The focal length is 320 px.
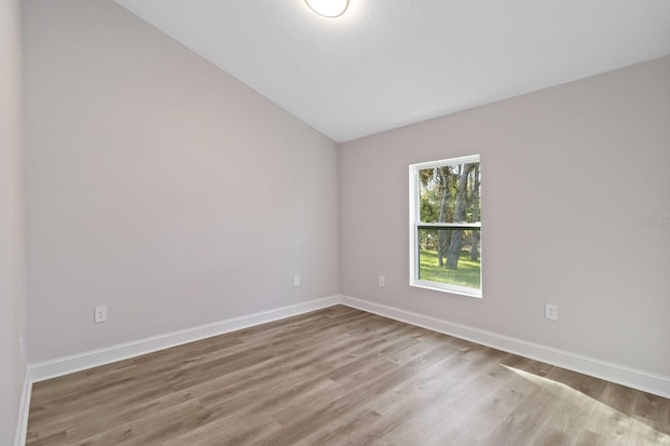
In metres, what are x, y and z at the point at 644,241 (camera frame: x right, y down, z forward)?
(2.16, 0.13, 2.24)

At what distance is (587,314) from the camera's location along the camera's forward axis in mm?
2481

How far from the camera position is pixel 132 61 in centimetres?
289

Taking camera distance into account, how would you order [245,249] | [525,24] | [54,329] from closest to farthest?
[525,24] → [54,329] → [245,249]

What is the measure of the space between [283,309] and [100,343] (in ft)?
5.98

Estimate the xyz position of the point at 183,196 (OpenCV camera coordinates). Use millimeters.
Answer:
(-1499, -268, 3177)

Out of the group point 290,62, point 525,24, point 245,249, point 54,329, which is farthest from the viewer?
point 245,249

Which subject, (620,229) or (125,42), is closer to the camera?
(620,229)

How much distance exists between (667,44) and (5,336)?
4.04 metres

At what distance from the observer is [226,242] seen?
3.48 metres

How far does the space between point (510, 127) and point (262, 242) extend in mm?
2807

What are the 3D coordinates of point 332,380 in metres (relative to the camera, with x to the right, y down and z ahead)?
(-0.02, 1.18, 2.41)

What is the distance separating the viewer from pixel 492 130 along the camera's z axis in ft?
9.78

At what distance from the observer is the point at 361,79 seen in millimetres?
3078

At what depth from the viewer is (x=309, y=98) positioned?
3.64 metres

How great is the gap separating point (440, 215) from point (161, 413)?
3043mm

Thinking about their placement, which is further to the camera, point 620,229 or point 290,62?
point 290,62

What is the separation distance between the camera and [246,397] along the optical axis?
7.19ft

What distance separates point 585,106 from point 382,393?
2.63 meters

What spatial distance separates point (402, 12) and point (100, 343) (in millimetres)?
3555

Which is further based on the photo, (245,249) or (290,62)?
(245,249)

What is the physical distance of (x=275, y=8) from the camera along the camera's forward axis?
2.51 meters

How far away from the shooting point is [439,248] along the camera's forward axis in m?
3.59
